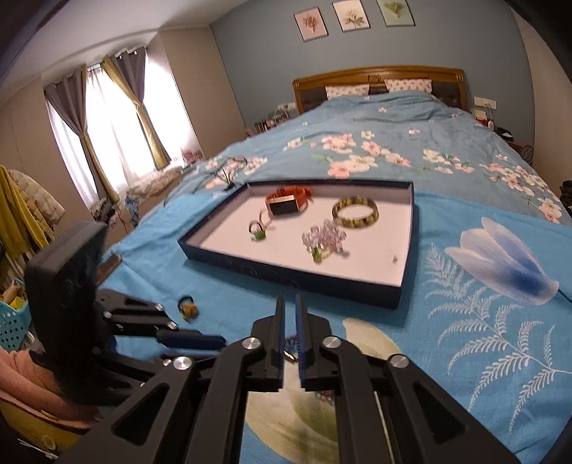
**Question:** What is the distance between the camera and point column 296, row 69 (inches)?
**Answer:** Looks like 72.8 in.

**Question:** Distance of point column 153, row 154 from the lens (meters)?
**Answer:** Maybe 2.084 m.

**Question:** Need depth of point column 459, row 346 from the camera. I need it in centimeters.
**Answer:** That's 11.8 cm.

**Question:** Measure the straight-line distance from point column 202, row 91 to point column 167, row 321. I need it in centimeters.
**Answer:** My estimate is 287.4 cm.

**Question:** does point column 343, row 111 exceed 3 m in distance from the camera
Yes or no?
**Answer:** no

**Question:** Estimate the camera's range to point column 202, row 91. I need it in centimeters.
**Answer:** Roughly 203.7 cm from the viewpoint.

